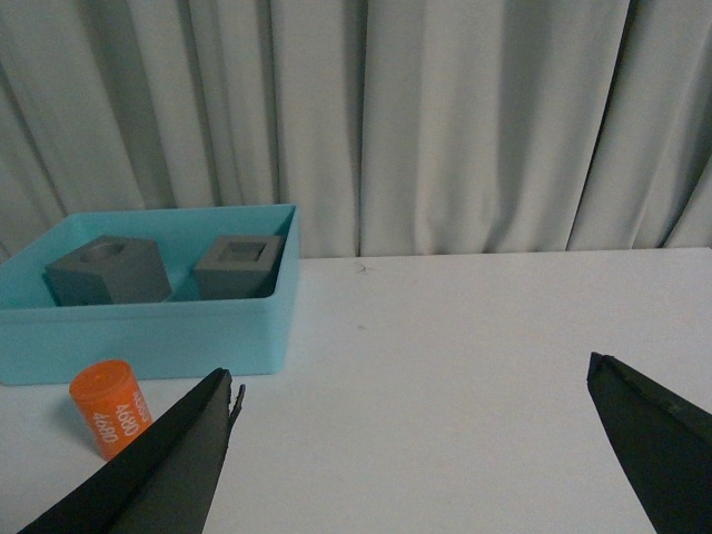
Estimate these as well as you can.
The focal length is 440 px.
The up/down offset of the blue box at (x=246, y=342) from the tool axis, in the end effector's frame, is 0.21m down.
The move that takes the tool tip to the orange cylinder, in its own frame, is 0.21m left, 0.19m down and 0.18m forward.
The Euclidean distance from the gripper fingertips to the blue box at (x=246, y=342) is 0.37m.
